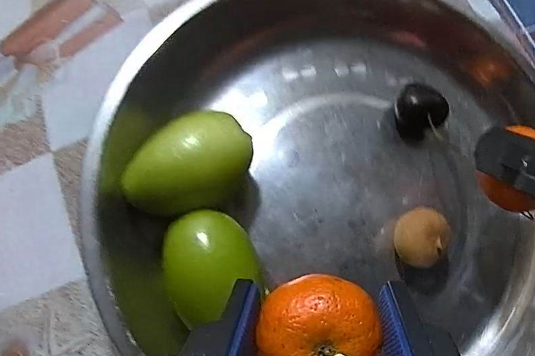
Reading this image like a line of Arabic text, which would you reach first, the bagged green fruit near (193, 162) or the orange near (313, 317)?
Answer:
The orange
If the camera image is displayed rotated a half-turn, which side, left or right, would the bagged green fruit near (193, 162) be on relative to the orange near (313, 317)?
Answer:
Right
